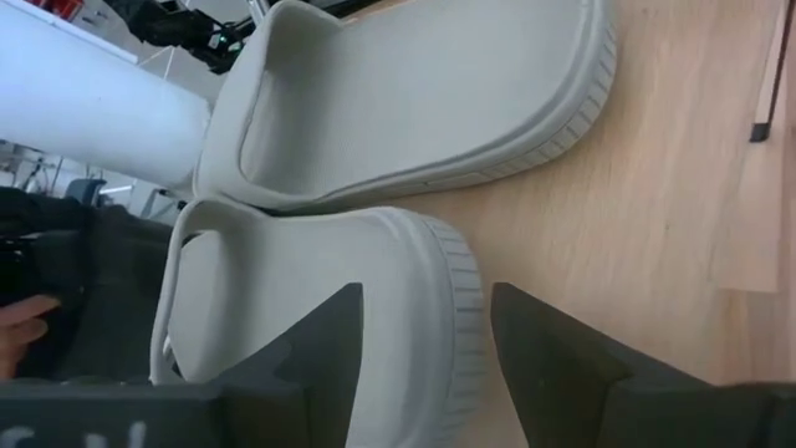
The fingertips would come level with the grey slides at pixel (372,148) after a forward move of 7.4 cm.
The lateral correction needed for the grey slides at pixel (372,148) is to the left.
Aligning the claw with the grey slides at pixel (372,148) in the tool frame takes 2.0 cm to the left and 2.7 cm up.
